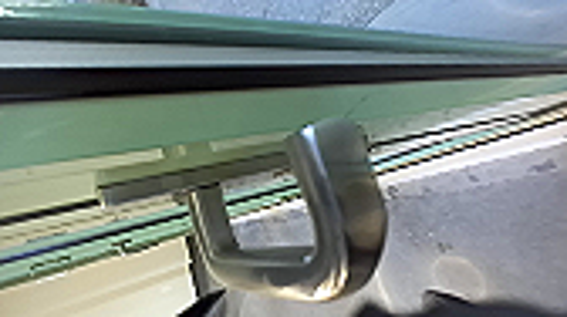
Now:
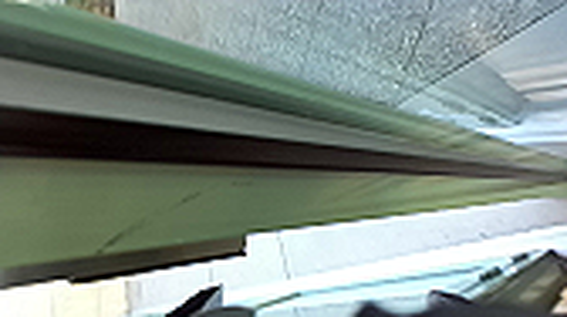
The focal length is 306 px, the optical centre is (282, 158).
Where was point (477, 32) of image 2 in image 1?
out of view
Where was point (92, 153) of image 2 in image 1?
moved
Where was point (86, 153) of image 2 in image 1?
moved
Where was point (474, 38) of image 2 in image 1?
out of view
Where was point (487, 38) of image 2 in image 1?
out of view
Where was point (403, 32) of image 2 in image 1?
out of view
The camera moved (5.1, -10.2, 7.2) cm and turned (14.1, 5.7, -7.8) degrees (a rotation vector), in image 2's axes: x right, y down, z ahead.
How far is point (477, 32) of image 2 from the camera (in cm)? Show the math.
Same point in image 1: out of view, so can't triangulate
Depth by eye ≈ 86.6 cm
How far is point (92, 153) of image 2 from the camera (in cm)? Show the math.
Same point in image 1: it moved, so can't triangulate
Depth by eye ≈ 11.5 cm
